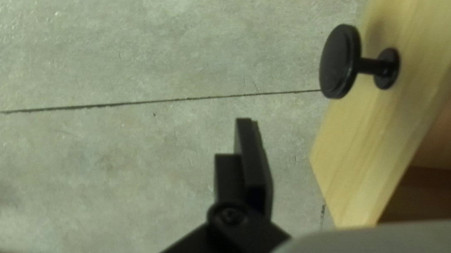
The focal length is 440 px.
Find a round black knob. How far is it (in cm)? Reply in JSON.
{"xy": [344, 64], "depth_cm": 17.7}
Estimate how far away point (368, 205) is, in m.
0.191
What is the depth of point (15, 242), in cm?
40.5
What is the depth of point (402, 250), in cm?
7.6
